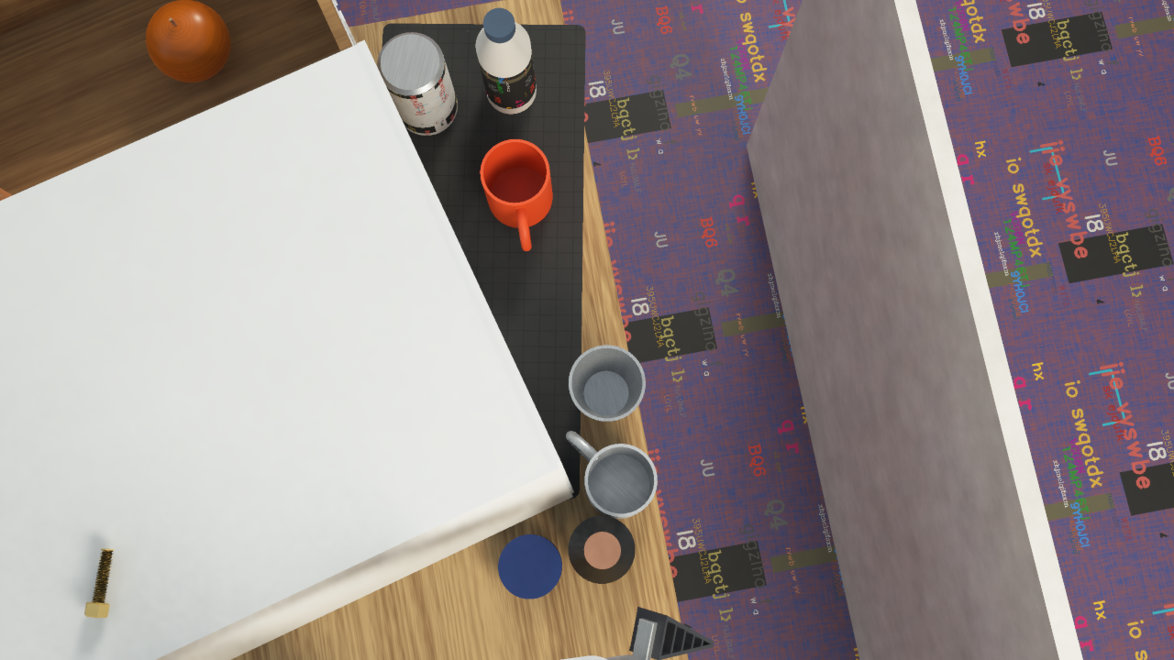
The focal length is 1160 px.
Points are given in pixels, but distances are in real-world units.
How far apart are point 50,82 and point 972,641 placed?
104.0cm

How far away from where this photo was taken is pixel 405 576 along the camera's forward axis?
1156 millimetres

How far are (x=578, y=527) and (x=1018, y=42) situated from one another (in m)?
1.409

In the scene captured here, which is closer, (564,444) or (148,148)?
(148,148)

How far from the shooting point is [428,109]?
3.850 feet

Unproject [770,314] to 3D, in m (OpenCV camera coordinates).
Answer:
(0.306, -0.025, 1.926)

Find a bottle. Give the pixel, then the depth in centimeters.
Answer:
[506, 62], 112.7 centimeters

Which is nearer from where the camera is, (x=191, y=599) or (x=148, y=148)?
(x=191, y=599)

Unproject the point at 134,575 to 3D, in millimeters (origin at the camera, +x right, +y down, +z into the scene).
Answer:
(-275, 149, 703)

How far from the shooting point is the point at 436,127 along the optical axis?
48.27 inches

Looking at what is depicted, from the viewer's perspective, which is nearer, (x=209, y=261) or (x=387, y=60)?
(x=209, y=261)

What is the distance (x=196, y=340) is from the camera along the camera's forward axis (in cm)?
72.9

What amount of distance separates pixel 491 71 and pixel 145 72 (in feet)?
1.124

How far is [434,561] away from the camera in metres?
1.135

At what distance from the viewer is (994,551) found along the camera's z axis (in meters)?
1.115

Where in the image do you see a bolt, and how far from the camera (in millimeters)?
[100, 588], 692 millimeters

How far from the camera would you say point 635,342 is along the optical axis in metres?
1.919

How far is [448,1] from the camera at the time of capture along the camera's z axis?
203.0cm

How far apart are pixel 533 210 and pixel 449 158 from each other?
0.424 feet
